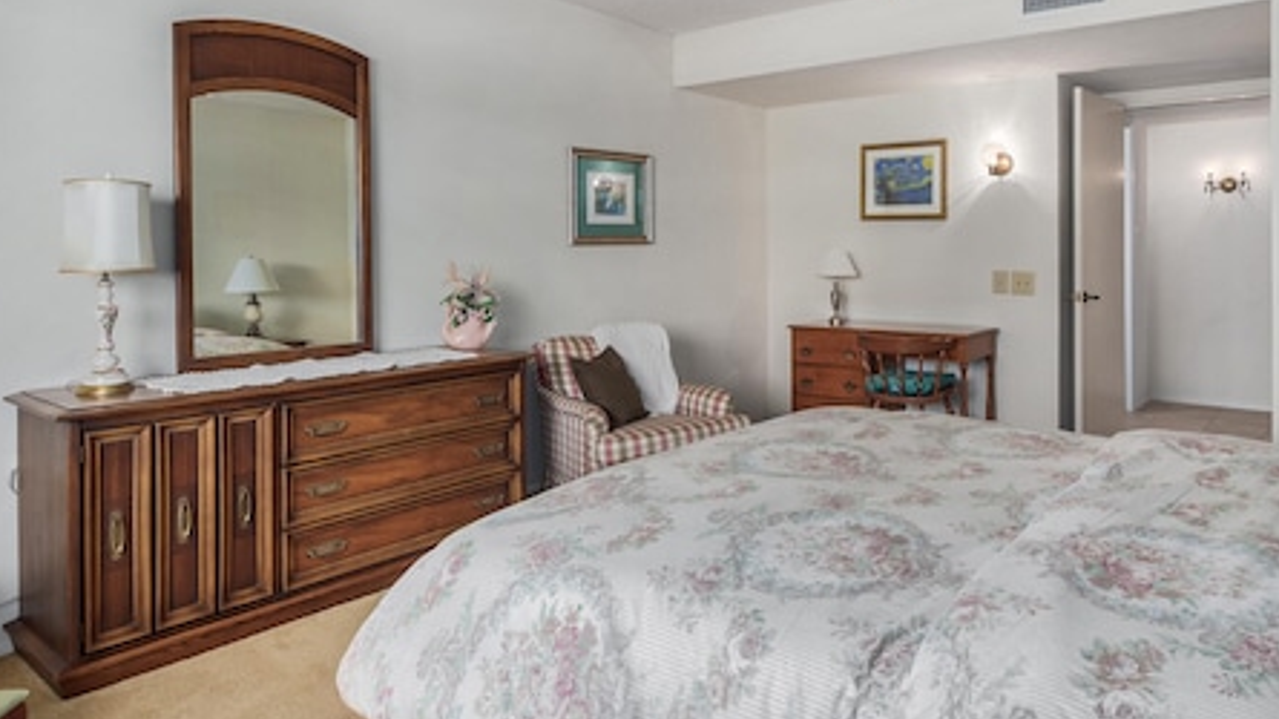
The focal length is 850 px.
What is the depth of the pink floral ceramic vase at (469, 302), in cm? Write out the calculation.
Edges: (470, 271), (470, 352)
Physical size ≈ 33.7 cm
Apparent size = 352 − 271 = 81 px
Depth = focal length × physical size / apparent size = 850 × 33.7 / 81 = 353.6 cm
